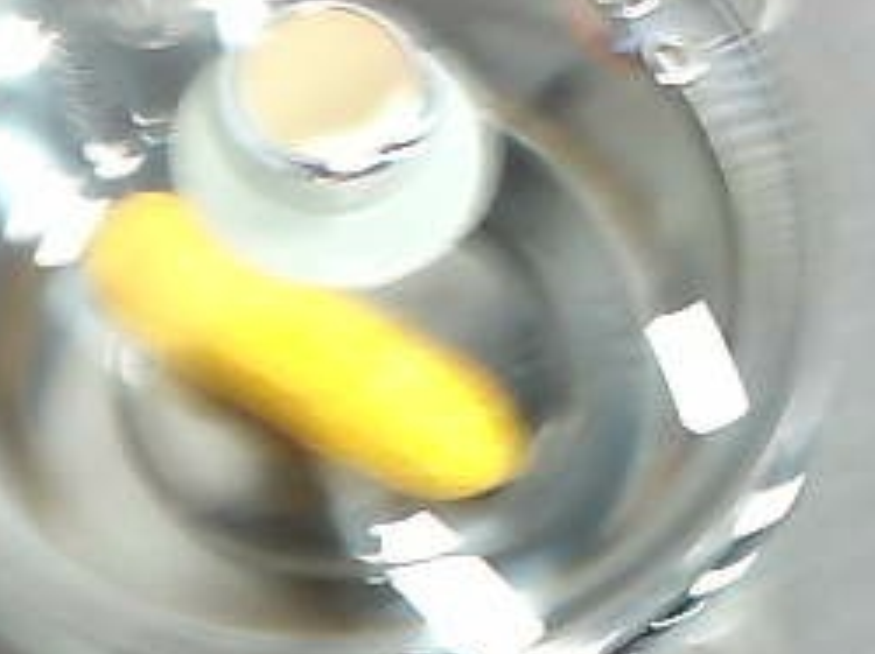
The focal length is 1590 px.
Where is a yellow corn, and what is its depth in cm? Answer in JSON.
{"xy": [306, 347], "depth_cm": 43.7}
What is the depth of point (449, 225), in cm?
35.3
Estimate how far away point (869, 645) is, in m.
0.495
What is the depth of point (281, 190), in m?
0.334
